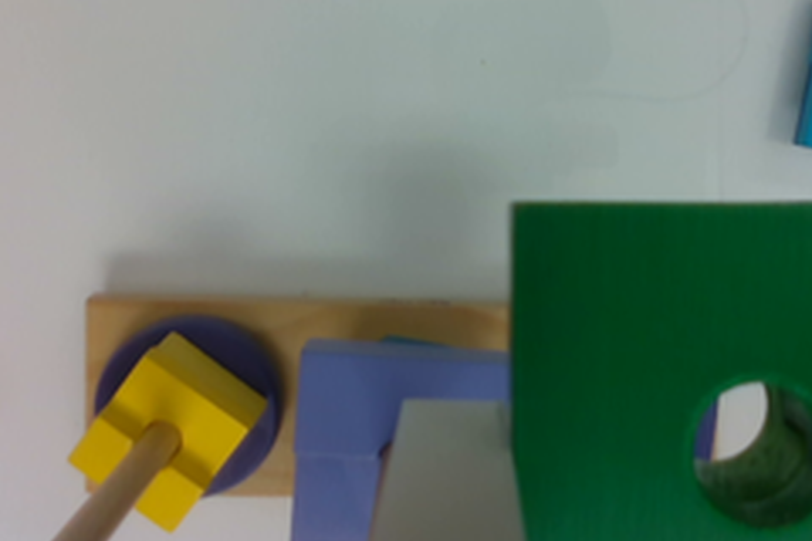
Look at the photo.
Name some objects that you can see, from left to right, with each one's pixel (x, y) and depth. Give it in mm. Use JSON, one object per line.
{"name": "yellow block", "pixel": [214, 410], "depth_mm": 406}
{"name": "purple disc", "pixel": [221, 339], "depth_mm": 433}
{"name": "wooden stacking toy base", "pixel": [282, 326], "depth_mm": 450}

